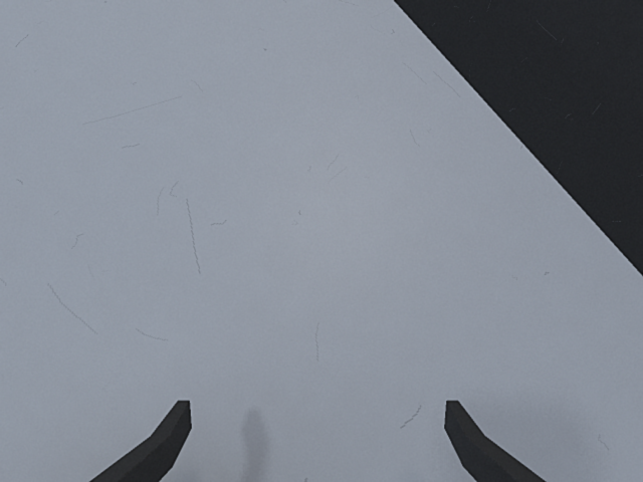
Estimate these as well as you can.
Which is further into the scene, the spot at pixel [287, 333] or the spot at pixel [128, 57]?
spot at pixel [128, 57]
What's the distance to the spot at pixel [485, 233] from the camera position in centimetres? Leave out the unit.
23.8
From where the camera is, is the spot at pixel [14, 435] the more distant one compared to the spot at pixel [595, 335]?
no
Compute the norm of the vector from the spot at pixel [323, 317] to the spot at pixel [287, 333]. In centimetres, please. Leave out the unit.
2.2
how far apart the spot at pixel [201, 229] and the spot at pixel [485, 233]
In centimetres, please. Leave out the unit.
18.1
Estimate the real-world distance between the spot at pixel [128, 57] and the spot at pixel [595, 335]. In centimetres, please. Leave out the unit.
37.6
